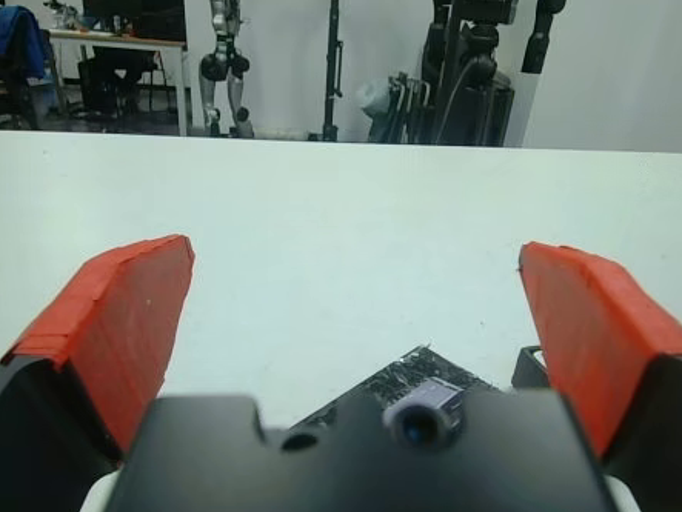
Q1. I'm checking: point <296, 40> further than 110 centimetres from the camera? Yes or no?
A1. Yes

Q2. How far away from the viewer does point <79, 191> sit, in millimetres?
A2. Point <79, 191> sits about 419 millimetres away.

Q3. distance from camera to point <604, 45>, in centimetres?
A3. About 248.2 centimetres from the camera.

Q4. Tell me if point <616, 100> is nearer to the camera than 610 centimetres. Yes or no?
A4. Yes

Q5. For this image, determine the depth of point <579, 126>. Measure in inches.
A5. I'd say 104.6 inches.

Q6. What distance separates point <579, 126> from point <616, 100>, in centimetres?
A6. Looks like 22.6 centimetres.

